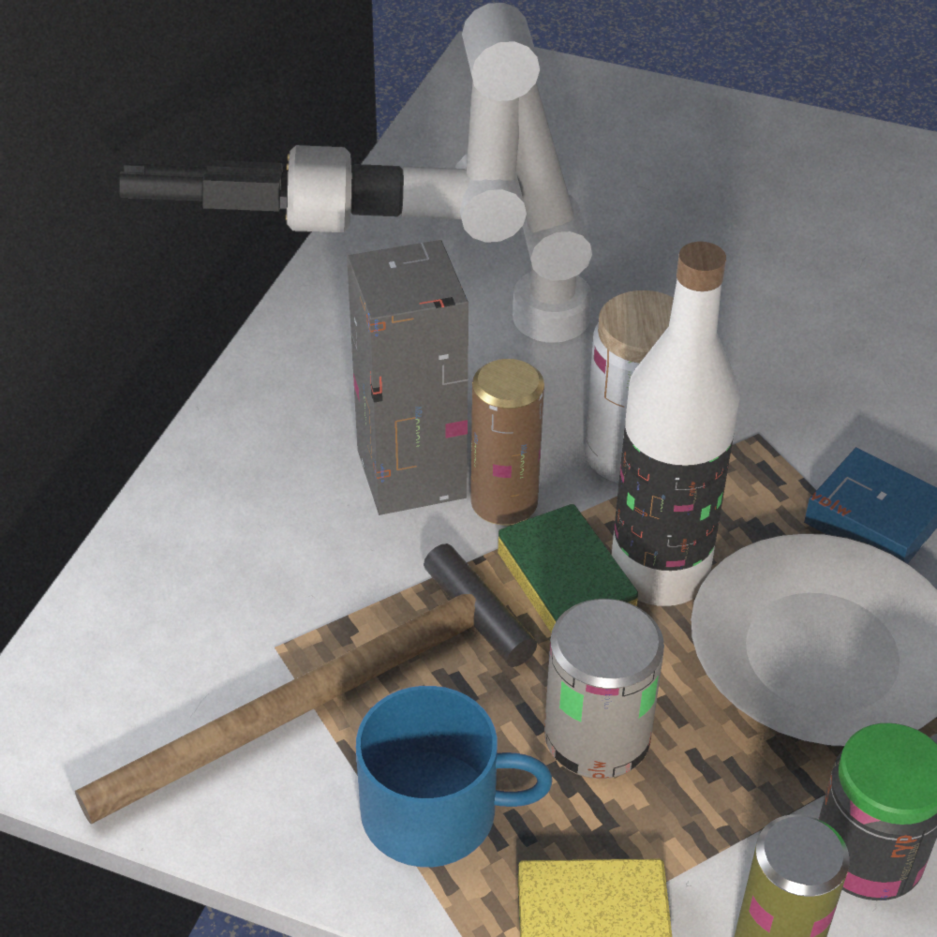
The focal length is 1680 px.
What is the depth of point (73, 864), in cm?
171.1
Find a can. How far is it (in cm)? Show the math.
Position in the image: (506, 440)
Edge pixels: (471, 441), (540, 442)
Size in pixels = √((540 − 471)² + (442 − 441)²) = 69 px
True size ≈ 5.2 cm
Distance = focal length × true size ÷ size in pixels = 1680 × 5.2 ÷ 69 = 126.6 cm
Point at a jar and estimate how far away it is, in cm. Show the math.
Position in the image: (884, 809)
Edge pixels: (877, 723), (877, 899)
Size in pixels = 899 − 723 = 176 px
True size ≈ 11.7 cm
Distance = focal length × true size ÷ size in pixels = 1680 × 11.7 ÷ 176 = 111.7 cm
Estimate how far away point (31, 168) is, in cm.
129.0
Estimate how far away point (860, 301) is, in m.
1.511
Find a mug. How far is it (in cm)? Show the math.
Position in the image: (434, 764)
Edge pixels: (379, 700), (484, 837)
Size in pixels = √((484 − 379)² + (837 − 700)²) = 173 px
True size ≈ 11.3 cm
Distance = focal length × true size ÷ size in pixels = 1680 × 11.3 ÷ 173 = 109.7 cm
